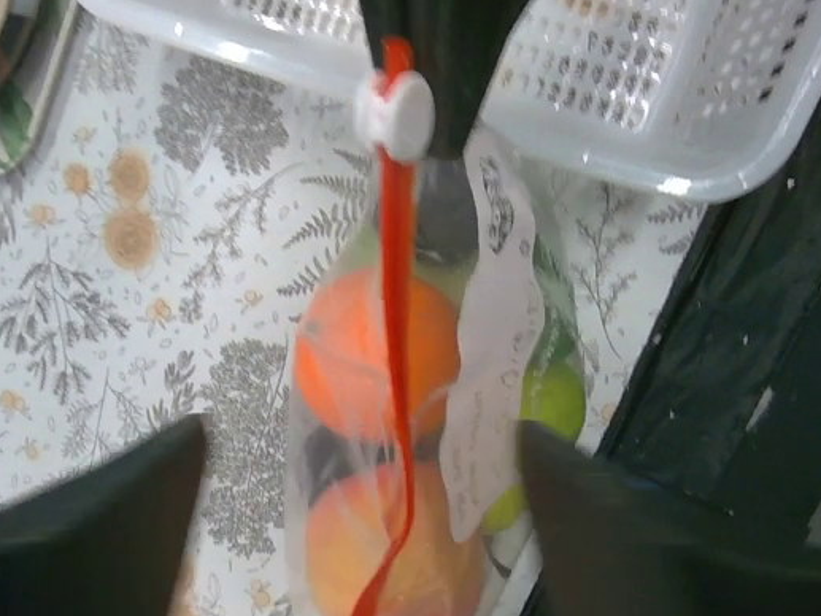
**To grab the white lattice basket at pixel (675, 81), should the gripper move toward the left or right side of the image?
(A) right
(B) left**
A

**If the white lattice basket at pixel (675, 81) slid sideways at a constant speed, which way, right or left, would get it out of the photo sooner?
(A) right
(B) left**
A

